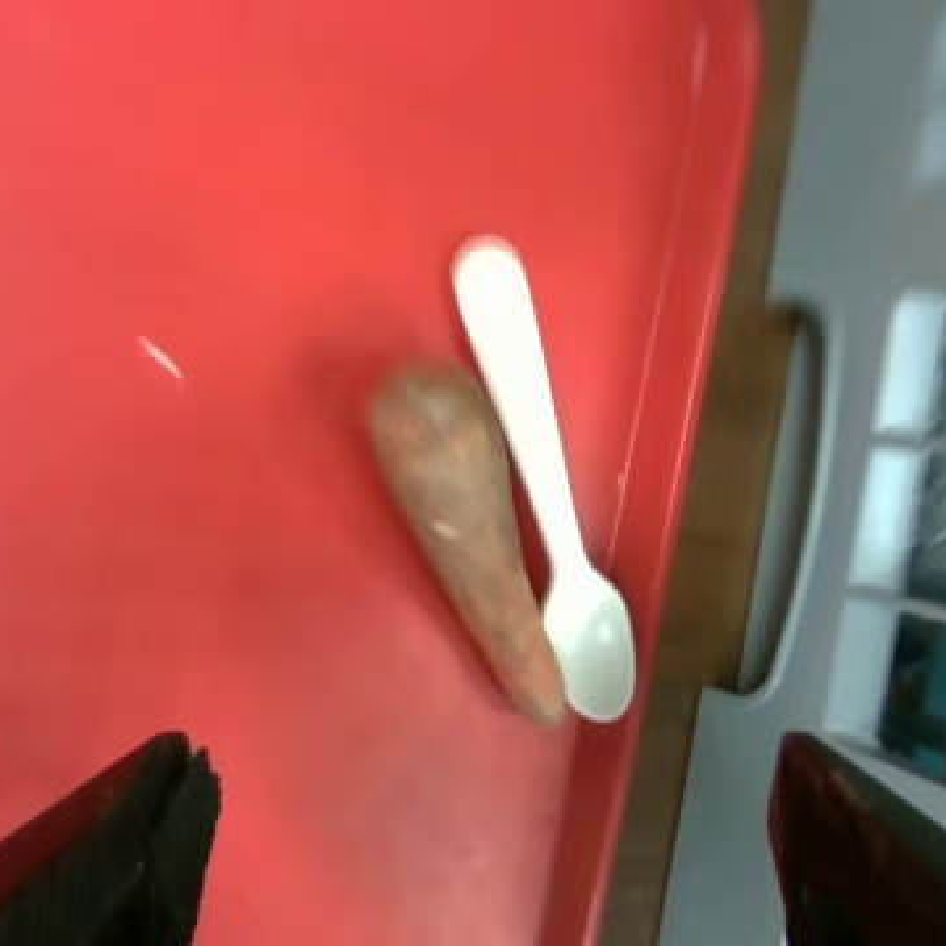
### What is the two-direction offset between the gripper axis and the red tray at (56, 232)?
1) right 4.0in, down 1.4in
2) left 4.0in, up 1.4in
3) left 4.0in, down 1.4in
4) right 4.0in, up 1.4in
2

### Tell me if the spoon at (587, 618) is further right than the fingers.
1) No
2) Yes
2

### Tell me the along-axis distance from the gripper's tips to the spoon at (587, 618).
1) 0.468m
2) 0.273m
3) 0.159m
3

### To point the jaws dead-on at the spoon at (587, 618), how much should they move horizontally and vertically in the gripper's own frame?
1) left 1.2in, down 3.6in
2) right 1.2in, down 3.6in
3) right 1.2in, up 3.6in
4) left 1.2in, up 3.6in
2

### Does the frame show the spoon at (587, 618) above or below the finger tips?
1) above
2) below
1

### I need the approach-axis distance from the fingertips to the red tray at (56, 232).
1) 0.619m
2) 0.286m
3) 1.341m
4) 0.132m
4

